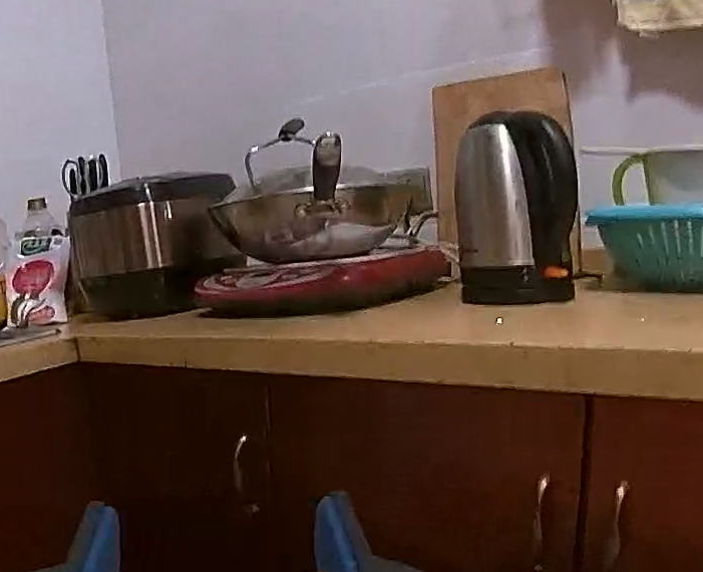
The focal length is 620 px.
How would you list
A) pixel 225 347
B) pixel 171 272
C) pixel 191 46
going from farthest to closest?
pixel 191 46, pixel 171 272, pixel 225 347

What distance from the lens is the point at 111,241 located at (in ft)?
3.177

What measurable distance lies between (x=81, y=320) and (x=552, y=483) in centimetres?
86.9

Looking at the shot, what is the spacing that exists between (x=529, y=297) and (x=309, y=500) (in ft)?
1.133

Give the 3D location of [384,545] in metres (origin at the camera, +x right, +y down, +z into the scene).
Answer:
(0.043, 0.271, 0.615)

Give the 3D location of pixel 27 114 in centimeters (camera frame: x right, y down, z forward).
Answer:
(-80.8, -47.0, 139.6)

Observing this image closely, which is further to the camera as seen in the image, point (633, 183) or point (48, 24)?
point (48, 24)

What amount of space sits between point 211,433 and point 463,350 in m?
0.361

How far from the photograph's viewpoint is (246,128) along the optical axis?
1.378 m

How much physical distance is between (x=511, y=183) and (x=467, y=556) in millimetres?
420

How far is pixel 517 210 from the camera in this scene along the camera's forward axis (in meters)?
0.715

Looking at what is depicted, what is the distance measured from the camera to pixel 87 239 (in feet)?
3.220

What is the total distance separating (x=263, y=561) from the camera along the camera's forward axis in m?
0.718

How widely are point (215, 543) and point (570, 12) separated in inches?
40.54

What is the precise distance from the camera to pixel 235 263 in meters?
1.083

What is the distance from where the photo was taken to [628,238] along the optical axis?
740mm

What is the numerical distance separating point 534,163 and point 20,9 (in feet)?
4.635

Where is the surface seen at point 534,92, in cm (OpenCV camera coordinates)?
(32.5, -33.4, 100.1)

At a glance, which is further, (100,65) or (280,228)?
(100,65)

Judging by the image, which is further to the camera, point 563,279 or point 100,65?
point 100,65

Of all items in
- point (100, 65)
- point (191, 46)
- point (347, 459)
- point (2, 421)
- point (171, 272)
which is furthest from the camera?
point (100, 65)

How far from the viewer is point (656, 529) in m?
0.463

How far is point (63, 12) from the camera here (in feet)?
4.893
